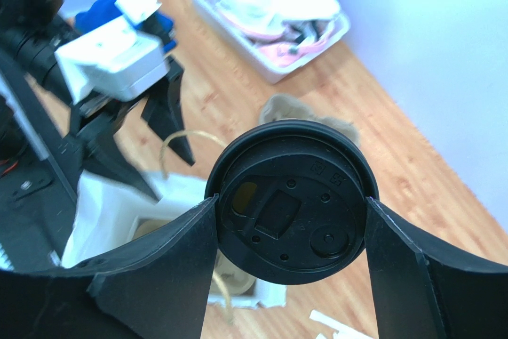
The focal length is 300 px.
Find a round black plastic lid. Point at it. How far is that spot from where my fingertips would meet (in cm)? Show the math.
Where the fingertips would meet: at (288, 203), depth ≈ 14.9 cm
Round black plastic lid: at (292, 180), depth ≈ 13.9 cm
Ahead = object depth − fingertip depth = 13.9 − 14.9 = -1.0 cm
Right of the fingertips ≈ 0.2 cm
Down from the fingertips ≈ -1.2 cm
Distance = √(ahead² + right² + down²) = √((-1.0)² + 0.2² + (-1.2)²) = 1.6 cm
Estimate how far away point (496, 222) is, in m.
0.751
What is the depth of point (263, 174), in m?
0.135
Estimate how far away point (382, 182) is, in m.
0.713
